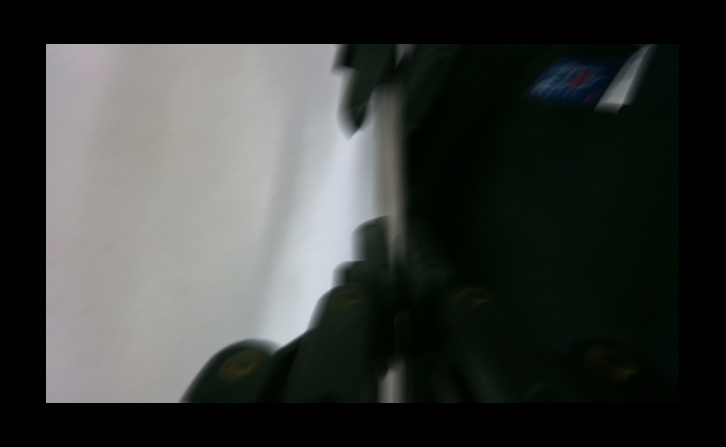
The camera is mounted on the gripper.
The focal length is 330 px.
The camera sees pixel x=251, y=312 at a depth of 6.0 inches.
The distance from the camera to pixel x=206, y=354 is 5.8 inches.
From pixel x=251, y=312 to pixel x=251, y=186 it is 2.3 inches.
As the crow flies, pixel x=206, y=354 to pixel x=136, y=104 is 4.6 inches.
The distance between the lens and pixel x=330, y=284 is 6.3 inches.
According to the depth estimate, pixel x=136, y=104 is 5.6 inches from the camera.
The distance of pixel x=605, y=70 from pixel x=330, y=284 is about 8.4 inches.
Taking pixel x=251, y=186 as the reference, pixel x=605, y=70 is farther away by 1.9 inches.
